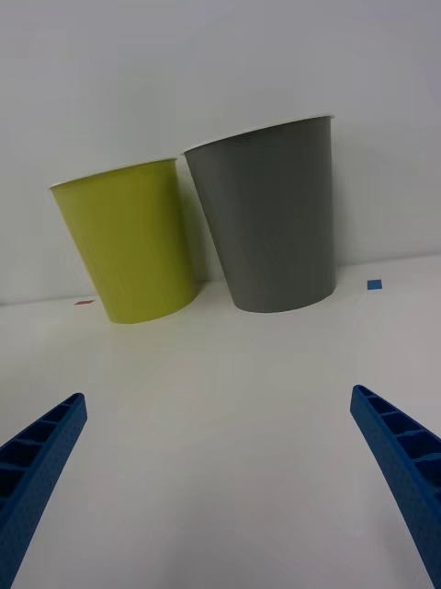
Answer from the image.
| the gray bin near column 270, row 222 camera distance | 441 mm |
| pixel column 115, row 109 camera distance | 613 mm |
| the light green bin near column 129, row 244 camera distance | 526 mm |
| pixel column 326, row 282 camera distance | 495 mm |
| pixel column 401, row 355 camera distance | 333 mm |
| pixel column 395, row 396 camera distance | 285 mm |
